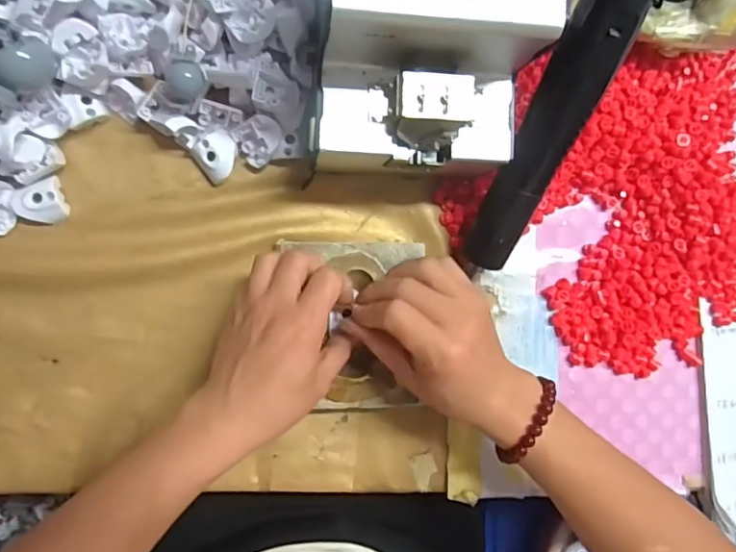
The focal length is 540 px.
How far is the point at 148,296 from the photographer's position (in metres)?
0.386

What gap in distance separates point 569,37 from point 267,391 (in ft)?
0.902

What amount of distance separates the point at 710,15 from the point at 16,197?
523 millimetres

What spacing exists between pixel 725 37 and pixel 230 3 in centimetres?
36.9

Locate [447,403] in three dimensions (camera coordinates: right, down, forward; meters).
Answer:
(0.046, 0.075, 0.334)

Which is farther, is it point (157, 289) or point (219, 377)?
point (157, 289)

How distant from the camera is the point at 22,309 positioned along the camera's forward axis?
0.372 m

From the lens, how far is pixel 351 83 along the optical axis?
333 mm

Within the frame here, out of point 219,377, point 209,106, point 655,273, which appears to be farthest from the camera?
point 655,273

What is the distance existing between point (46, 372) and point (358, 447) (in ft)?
0.760

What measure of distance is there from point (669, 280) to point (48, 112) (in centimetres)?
47.5

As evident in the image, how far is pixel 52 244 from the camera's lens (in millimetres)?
372

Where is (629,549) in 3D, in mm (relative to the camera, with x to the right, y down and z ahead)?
(153, 161, 341)

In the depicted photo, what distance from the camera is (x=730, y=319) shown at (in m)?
0.456

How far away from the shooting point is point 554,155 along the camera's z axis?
35.0 cm

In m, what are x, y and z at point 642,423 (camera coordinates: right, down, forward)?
(0.218, 0.117, 0.457)

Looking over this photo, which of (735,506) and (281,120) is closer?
(281,120)

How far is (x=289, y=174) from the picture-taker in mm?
401

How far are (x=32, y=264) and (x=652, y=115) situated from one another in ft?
1.574

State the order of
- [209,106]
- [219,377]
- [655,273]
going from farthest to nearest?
[655,273], [209,106], [219,377]

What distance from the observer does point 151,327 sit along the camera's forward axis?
38.8cm

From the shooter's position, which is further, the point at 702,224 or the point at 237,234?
the point at 702,224

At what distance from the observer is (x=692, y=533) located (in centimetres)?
34.4
